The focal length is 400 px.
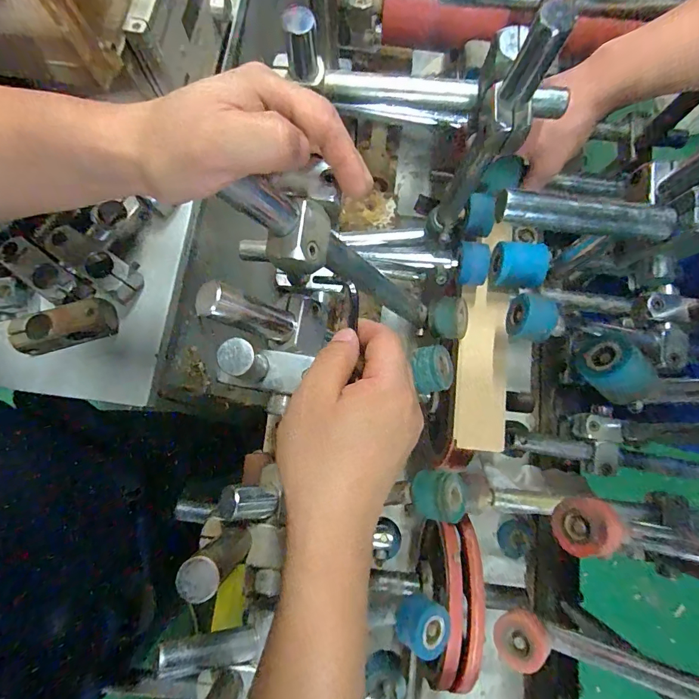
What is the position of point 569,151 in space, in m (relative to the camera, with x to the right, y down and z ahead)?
(0.228, -0.205, 0.415)

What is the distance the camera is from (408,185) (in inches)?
32.20

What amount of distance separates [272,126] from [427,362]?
0.266 metres

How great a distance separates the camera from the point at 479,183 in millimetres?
442

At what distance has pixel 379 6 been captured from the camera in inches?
19.36

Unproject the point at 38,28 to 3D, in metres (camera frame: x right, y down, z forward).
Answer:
(-0.198, -0.204, 0.256)

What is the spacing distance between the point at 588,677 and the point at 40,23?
96.7 cm

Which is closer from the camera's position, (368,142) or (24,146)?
(24,146)

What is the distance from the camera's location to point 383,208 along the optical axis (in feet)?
1.931

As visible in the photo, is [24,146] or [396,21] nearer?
[24,146]

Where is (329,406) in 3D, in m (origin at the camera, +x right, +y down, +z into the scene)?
(-0.011, 0.031, 0.218)

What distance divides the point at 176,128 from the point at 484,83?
0.870ft

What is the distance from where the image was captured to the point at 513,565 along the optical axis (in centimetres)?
62.8

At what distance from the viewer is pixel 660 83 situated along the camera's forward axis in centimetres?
36.4

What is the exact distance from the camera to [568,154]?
0.415 metres

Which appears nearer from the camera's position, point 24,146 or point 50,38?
point 24,146

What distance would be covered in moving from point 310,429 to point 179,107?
6.88 inches

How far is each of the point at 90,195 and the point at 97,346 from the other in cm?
19.3

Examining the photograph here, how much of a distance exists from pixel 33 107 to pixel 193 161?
0.345 ft

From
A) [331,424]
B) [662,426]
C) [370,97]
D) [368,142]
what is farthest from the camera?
[368,142]

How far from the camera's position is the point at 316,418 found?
0.711 feet

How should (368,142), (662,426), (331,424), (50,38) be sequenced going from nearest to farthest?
(331,424)
(50,38)
(662,426)
(368,142)

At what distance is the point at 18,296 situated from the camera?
1.245 feet
